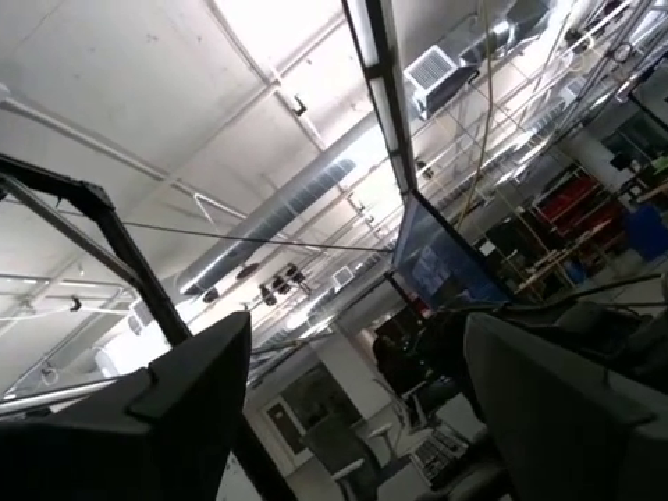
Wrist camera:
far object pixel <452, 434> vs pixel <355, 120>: pixel <355, 120>
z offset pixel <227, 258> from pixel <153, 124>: 0.96 m
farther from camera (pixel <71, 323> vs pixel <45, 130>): pixel <71, 323>
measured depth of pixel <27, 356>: 3.79 m
